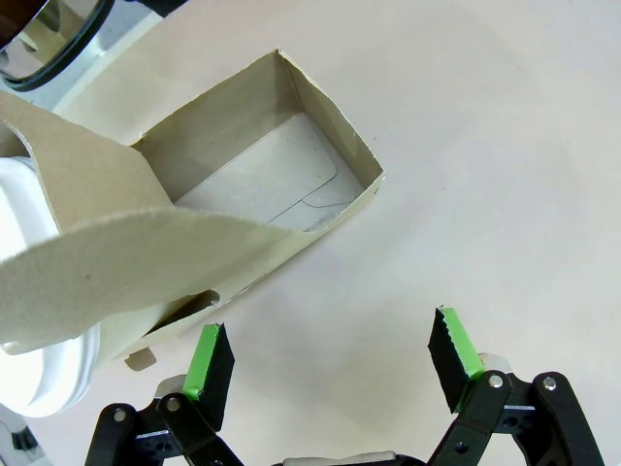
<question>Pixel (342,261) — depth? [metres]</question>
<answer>0.238 m</answer>
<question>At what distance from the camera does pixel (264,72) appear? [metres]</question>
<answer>0.173 m</answer>
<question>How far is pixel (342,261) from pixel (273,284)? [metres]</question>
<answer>0.051 m</answer>
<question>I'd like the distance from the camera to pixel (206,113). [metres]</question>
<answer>0.178 m</answer>
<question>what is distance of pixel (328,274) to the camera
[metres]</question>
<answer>0.239 m</answer>
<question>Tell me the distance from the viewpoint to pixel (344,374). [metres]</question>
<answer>0.233 m</answer>
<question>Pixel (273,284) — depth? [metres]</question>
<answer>0.244 m</answer>
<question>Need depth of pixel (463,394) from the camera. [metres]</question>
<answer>0.096 m</answer>
